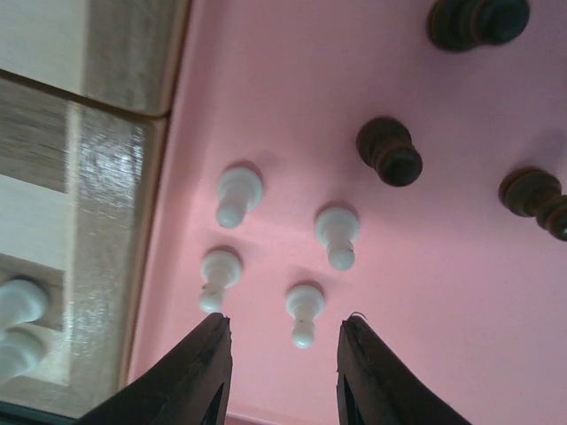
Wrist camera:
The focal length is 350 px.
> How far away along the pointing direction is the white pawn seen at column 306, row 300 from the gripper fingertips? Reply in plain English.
That'd be 34 millimeters.
